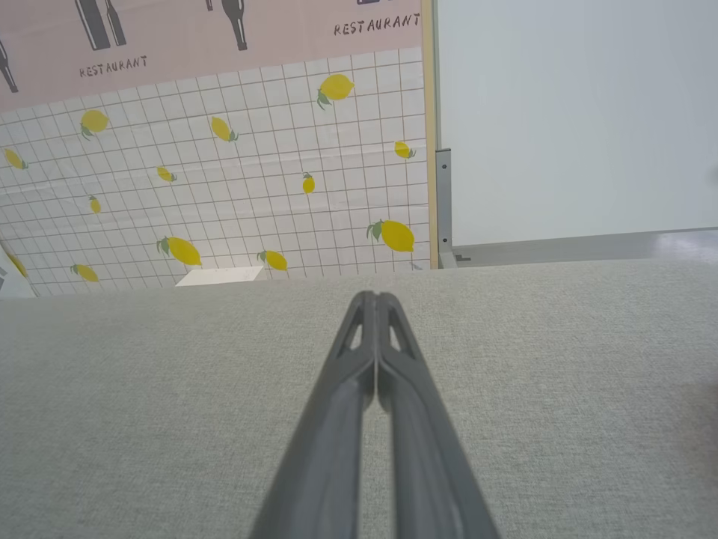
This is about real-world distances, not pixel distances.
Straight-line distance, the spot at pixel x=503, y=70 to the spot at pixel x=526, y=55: 5.9 cm.
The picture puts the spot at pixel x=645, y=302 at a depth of 33.1 cm.
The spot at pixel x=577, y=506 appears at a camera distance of 18.4 cm.
